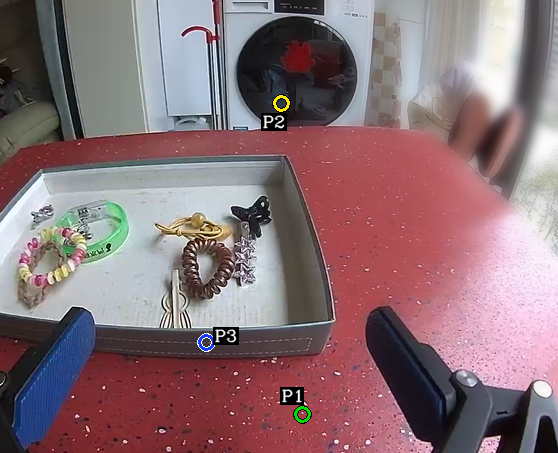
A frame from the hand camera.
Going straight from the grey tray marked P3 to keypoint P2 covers 122 centimeters.
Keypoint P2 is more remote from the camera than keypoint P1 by 109 centimeters.
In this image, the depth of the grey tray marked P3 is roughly 17 centimeters.
